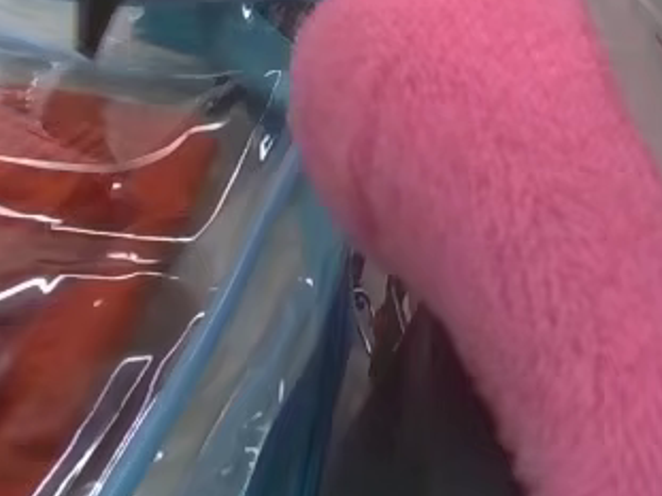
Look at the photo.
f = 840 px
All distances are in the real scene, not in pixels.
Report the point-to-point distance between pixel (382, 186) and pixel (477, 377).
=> 1.7cm.
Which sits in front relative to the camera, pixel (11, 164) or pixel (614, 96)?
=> Pixel (614, 96).
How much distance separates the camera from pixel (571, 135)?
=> 6.0cm.
